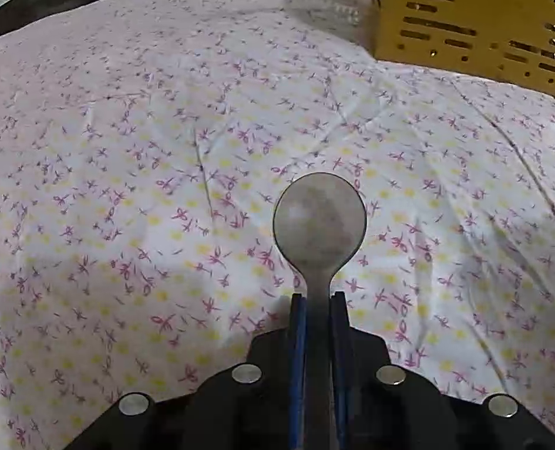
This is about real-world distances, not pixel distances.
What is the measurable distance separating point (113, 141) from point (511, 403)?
0.639 feet

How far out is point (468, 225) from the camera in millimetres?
142

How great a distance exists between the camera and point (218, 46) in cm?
21.4

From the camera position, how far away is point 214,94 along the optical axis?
0.615 feet

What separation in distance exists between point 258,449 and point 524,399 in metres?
0.105

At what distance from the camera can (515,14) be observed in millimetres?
161

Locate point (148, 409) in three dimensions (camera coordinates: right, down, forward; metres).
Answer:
(-0.028, 0.039, 0.067)

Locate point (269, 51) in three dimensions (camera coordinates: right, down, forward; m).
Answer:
(-0.007, -0.108, 0.209)

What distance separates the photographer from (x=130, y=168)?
16.2 centimetres

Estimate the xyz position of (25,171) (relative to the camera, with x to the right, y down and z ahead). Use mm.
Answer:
(-141, -28, 164)

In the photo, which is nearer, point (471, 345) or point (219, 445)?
point (219, 445)

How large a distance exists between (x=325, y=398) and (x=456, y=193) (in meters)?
0.109

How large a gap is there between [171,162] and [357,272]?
0.318 ft

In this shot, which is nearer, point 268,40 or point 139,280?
point 139,280

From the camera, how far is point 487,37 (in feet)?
0.592

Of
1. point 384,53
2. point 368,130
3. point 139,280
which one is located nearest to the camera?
point 139,280

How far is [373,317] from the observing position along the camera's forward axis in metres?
0.124

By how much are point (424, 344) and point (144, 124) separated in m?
0.167

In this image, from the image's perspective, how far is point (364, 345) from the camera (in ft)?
0.293

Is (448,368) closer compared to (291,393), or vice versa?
(291,393)

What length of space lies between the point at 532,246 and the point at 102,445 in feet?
0.569

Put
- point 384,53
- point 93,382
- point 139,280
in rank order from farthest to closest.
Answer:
1. point 384,53
2. point 139,280
3. point 93,382

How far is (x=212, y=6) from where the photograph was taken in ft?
0.822
